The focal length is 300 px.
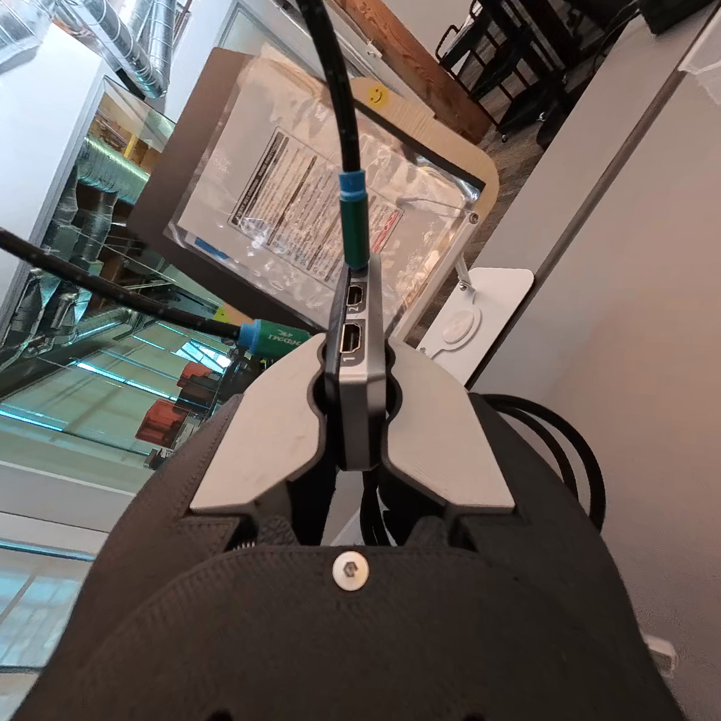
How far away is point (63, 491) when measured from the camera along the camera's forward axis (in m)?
2.42

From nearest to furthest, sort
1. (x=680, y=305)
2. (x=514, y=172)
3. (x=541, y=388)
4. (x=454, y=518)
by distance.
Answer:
(x=454, y=518)
(x=680, y=305)
(x=541, y=388)
(x=514, y=172)

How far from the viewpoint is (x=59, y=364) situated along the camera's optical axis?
413.9cm

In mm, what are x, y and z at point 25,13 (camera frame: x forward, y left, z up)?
(1598, 1769, 1834)

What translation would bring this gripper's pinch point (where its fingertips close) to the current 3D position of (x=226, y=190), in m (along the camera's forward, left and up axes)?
(0.220, 0.161, 0.195)

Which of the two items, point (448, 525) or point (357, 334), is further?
point (357, 334)

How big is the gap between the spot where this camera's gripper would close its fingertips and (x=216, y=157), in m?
0.36

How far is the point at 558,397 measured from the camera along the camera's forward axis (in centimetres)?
31.7

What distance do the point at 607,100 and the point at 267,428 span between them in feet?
2.27

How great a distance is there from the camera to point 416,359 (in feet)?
0.36

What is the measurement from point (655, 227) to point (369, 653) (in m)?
0.44

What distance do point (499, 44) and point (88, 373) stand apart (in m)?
5.95

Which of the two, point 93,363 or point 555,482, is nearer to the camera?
point 555,482

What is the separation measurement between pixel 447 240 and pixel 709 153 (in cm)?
25.9

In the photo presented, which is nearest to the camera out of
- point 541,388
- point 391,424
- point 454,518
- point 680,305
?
point 454,518

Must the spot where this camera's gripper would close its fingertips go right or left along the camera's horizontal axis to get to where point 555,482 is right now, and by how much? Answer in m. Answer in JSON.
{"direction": "right", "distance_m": 0.044}

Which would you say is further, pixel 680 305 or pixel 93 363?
pixel 93 363

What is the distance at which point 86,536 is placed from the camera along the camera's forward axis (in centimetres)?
249.5

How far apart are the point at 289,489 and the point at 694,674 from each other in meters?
0.28

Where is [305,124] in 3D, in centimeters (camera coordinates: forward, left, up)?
(35.2, 6.4, 27.4)

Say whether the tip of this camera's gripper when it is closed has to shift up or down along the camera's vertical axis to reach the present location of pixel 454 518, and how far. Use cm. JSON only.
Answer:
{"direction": "down", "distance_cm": 4.2}

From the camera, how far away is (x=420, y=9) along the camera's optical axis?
3136 mm

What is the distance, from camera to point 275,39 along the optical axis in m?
3.12

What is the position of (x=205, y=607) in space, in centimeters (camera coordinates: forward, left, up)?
(4.6, 2.3, -3.7)

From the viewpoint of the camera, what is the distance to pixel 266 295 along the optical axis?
1.267 ft

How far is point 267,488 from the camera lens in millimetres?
67
